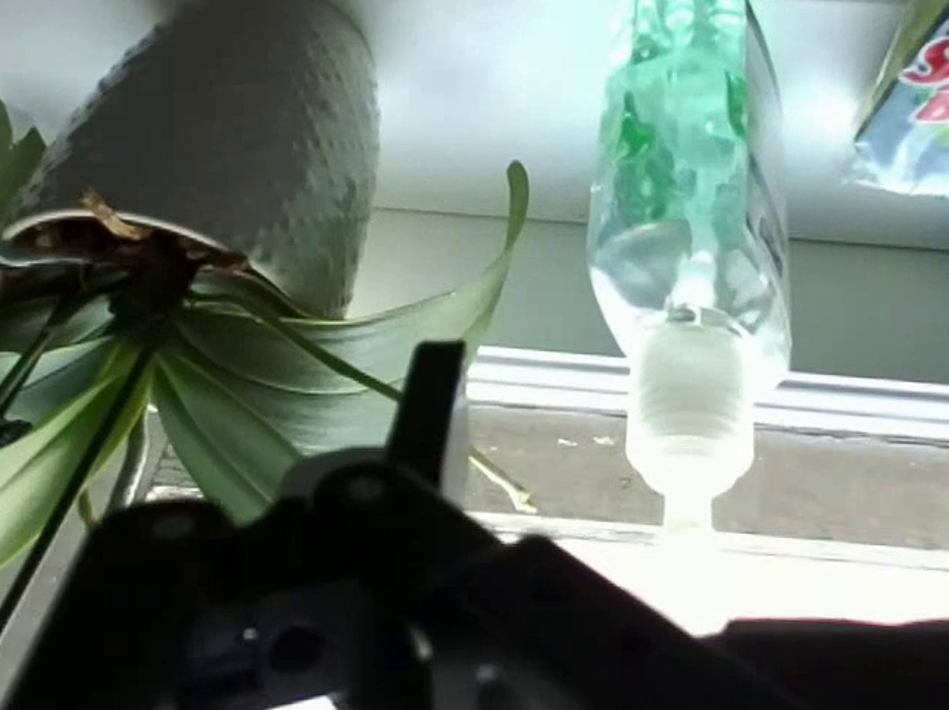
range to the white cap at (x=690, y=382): 22 centimeters.
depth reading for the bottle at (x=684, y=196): 24 centimeters.
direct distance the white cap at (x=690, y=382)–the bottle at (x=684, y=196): 4 centimeters.
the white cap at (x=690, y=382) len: 4 centimeters.
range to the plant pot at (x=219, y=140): 26 centimeters.
